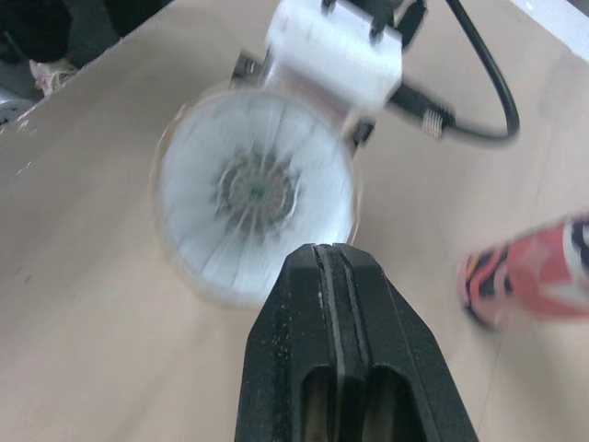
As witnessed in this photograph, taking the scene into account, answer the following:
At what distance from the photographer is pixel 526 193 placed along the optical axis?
352 millimetres

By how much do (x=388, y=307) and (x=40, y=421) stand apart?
0.204m

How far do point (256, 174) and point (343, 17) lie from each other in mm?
57

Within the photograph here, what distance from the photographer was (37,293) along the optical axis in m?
0.199

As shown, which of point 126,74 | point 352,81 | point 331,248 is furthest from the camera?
point 126,74

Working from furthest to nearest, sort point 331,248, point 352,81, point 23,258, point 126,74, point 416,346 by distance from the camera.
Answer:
point 126,74, point 23,258, point 352,81, point 331,248, point 416,346

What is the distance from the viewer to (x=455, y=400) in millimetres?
55

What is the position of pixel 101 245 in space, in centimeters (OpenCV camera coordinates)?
(-11.7, 1.4, 21.8)

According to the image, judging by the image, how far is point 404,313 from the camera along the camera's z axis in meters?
0.066

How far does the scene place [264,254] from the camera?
0.413 feet

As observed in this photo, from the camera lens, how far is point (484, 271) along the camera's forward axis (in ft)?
0.879

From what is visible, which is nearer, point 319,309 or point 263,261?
point 319,309

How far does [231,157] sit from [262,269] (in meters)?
0.043

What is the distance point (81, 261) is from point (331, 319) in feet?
0.653

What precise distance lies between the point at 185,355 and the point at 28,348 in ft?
0.265

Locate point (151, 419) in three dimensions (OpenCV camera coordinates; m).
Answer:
(-0.079, 0.108, 0.196)

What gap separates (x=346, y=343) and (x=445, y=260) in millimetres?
262

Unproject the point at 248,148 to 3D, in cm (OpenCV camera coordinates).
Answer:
(-1.6, -2.5, 12.1)

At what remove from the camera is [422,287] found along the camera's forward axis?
10.99 inches

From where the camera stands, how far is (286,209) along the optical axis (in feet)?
0.412

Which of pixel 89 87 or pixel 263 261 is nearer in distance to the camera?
pixel 263 261

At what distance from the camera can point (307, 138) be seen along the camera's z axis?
11.7cm

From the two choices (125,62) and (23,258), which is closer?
(23,258)
